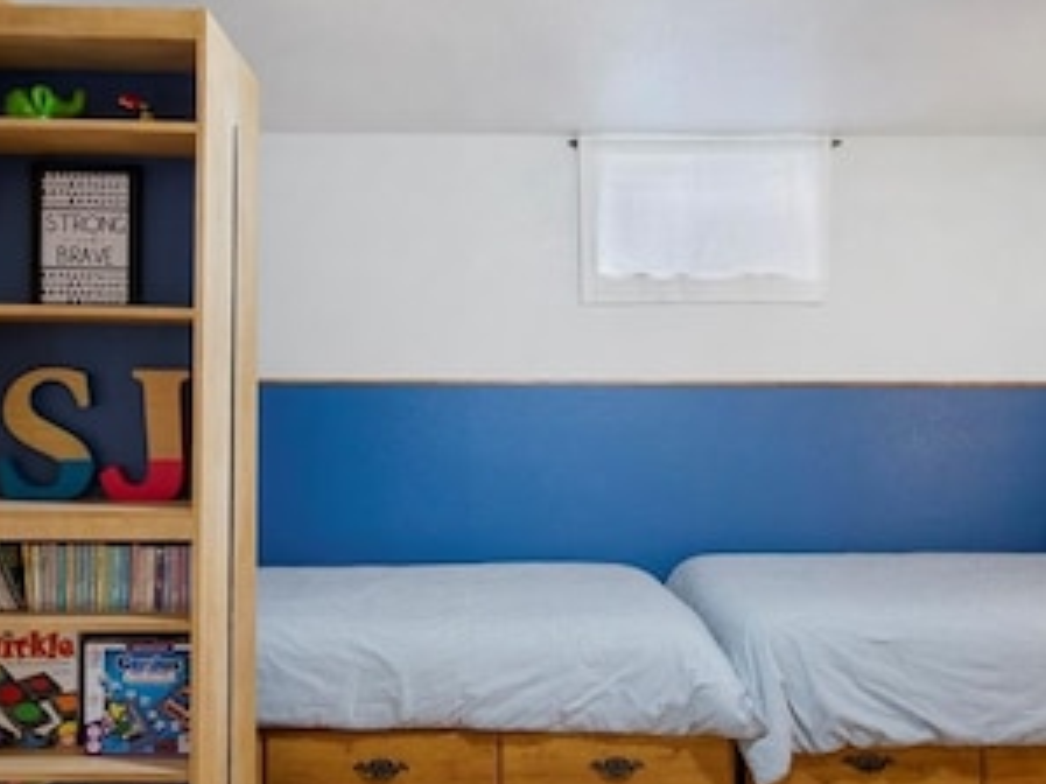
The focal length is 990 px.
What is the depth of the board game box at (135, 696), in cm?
220.1
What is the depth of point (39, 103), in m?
2.219
